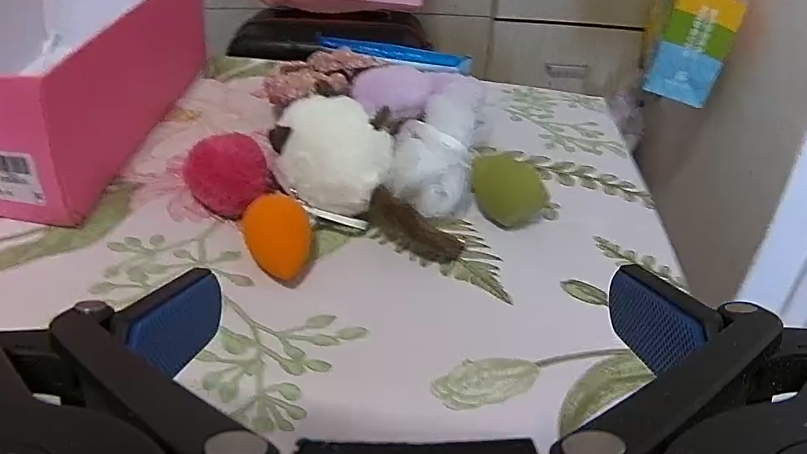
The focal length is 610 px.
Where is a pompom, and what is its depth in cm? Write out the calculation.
Pixel: (225, 170)
Edge pixels: (196, 199), (258, 144)
Apparent size = sqrt((258 - 196)^2 + (199 - 144)^2) = 83 px
Real size ≈ 5.5 cm
Depth = focal length * real size / apparent size = 610 * 5.5 / 83 = 40.4 cm
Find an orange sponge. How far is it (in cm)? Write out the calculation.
Pixel: (274, 222)
Edge pixels: (257, 198), (300, 271)
Apparent size = sqrt((300 - 257)^2 + (271 - 198)^2) = 85 px
Real size ≈ 4.8 cm
Depth = focal length * real size / apparent size = 610 * 4.8 / 85 = 34.4 cm
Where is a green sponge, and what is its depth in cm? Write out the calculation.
Pixel: (509, 189)
Edge pixels: (492, 154), (523, 224)
Apparent size = sqrt((523 - 492)^2 + (224 - 154)^2) = 77 px
Real size ≈ 4.9 cm
Depth = focal length * real size / apparent size = 610 * 4.9 / 77 = 38.8 cm
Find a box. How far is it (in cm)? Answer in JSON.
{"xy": [40, 79], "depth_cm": 29.5}
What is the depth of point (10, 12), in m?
0.502
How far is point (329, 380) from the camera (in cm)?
27.3
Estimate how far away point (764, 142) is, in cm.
73.0
